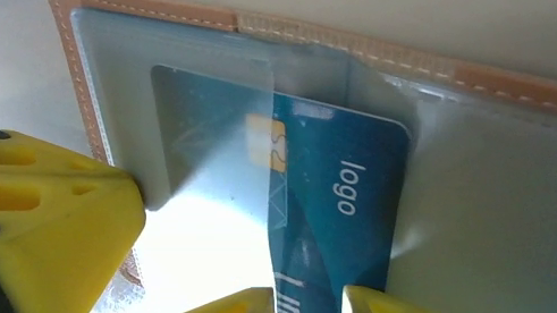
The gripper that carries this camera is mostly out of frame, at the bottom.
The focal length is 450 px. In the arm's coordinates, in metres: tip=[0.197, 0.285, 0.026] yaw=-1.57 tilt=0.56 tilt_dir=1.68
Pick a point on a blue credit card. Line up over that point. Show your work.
Blue credit card: pixel (339, 206)
Where the gripper would land: (323, 290)
Gap right in the image ≈ 0.003 m
Gap up in the image ≈ 0.023 m
Image right, in the arm's axes = (cos(yaw), sin(yaw)) = (cos(-1.57), sin(-1.57)) = (0.001, -1.000)
Image up, in the arm's axes = (-sin(yaw), cos(yaw)) = (1.000, 0.001)
Move = gap right × image right + gap up × image up = 0.003 × (0.001, -1.000) + 0.023 × (1.000, 0.001) = (0.023, -0.003) m
New position = tip + move = (0.197, 0.285) + (0.023, -0.003) = (0.220, 0.282) m
Length of the move = √(0.023² + (-0.003)²) = 0.023 m
Lined up before moving (within 0.02 m)? 0.023 ≥ 0.02, so no
